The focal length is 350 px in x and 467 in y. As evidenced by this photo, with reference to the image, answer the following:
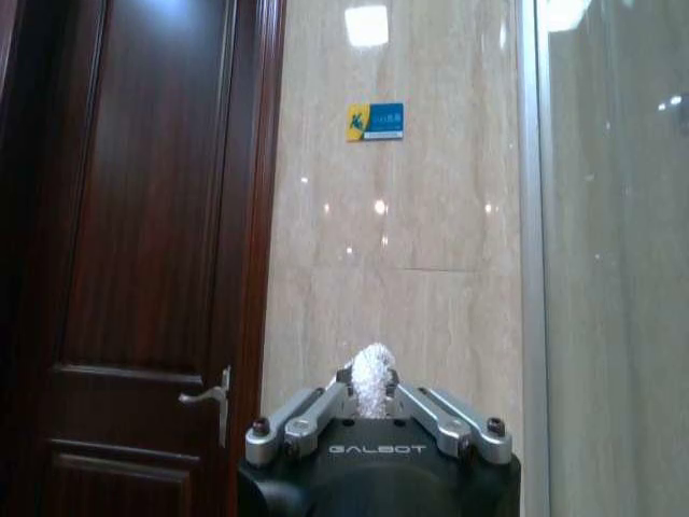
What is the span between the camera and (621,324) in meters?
0.64

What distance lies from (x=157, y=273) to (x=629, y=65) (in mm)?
1117

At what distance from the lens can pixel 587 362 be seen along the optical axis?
63.6 cm

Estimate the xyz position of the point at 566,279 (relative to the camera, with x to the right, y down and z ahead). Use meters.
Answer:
(0.408, 0.023, 0.661)

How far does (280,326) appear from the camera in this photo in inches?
28.98

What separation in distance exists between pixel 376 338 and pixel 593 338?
0.40 m

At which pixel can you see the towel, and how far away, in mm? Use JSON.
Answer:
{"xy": [373, 382], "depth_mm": 192}

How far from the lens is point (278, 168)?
780 millimetres

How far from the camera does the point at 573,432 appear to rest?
619 mm

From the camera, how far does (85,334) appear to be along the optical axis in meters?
0.91

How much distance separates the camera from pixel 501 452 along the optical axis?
0.13 m

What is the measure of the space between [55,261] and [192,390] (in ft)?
1.64

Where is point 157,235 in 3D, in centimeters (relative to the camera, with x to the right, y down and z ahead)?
(-50.9, -5.5, 91.6)

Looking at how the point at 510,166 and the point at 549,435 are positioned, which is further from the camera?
the point at 510,166

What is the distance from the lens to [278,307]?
74.2 centimetres

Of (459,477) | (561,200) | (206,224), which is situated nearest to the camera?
(459,477)

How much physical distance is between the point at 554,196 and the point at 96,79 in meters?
1.23

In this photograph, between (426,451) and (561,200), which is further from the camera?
(561,200)
